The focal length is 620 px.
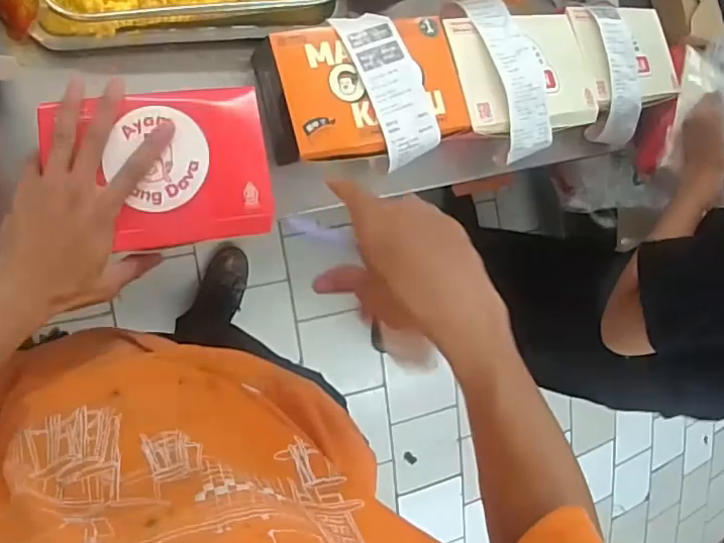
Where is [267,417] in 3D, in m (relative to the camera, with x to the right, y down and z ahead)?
(-0.063, 0.100, 0.416)

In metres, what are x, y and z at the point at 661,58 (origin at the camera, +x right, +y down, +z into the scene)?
(0.386, -0.250, 0.677)

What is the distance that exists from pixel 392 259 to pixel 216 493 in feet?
0.56

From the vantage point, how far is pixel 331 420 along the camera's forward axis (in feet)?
1.59

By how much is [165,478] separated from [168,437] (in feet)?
0.11

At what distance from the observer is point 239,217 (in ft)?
1.55

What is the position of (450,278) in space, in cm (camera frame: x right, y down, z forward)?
(5.2, 0.4, 36.5)

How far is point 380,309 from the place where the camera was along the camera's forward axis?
15.16 inches

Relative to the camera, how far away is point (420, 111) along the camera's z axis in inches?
21.30

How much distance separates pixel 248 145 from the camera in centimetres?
47.5

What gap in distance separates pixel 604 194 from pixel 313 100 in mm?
858

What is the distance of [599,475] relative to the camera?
185.4cm

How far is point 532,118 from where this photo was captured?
59.0 centimetres

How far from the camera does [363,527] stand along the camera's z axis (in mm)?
343

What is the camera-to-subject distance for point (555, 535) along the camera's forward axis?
13.85 inches

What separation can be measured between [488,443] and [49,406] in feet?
1.00
